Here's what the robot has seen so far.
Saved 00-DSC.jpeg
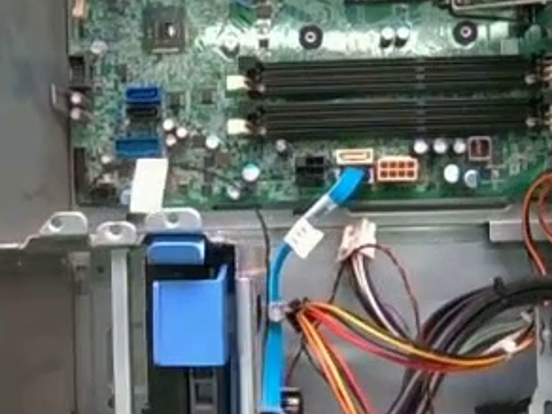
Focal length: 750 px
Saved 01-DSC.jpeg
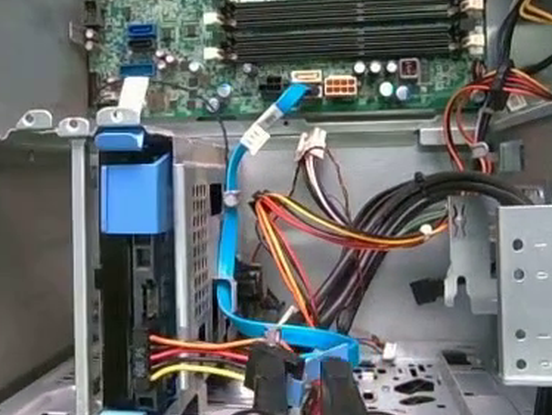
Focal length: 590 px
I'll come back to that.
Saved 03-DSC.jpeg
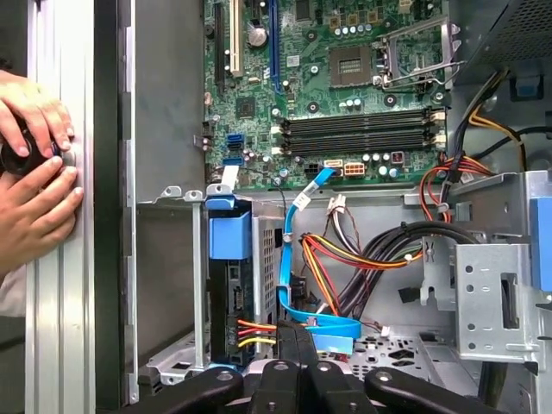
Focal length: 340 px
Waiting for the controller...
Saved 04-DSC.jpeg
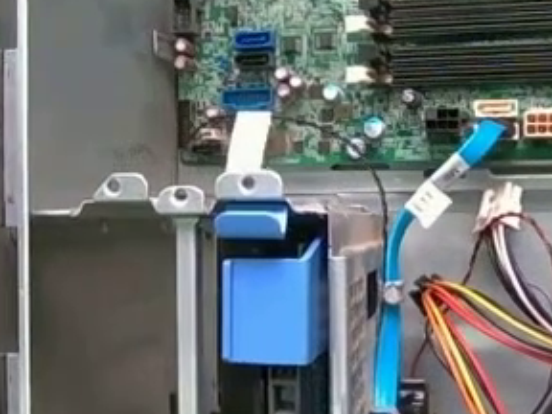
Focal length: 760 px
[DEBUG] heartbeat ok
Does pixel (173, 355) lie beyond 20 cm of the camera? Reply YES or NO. YES.
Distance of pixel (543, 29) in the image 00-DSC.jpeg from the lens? About 36.6 cm.
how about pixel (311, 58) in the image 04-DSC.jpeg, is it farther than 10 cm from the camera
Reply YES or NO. YES.
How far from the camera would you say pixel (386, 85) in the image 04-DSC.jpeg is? About 31.8 cm.
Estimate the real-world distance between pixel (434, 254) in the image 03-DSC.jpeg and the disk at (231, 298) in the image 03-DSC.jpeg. About 17.0 cm.
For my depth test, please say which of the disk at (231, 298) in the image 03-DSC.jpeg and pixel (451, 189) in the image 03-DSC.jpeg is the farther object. Pixel (451, 189) in the image 03-DSC.jpeg.
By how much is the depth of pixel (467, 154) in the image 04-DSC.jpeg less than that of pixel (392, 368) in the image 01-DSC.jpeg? 8.4 cm.
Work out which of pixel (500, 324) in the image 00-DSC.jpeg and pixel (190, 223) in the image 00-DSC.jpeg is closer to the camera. Pixel (190, 223) in the image 00-DSC.jpeg.
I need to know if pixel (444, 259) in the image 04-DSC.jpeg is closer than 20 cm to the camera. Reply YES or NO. NO.
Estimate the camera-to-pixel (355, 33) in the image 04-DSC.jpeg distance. About 32.3 cm.
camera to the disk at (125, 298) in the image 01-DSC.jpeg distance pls About 22.6 cm.
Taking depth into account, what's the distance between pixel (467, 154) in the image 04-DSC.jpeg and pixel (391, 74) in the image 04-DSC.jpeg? About 6.5 cm.
